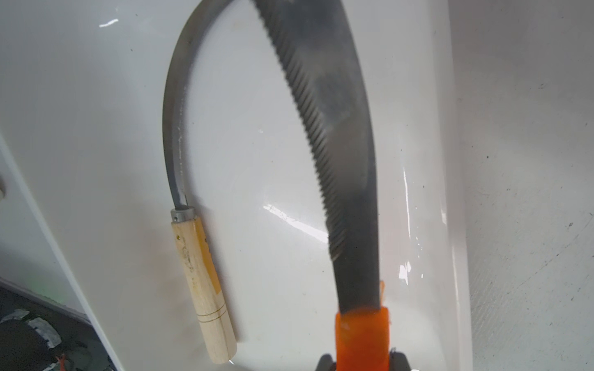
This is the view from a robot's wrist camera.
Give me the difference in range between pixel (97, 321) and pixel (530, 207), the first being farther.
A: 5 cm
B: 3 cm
B

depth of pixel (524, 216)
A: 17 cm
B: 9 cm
A

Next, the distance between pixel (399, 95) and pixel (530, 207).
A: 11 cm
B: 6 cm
A

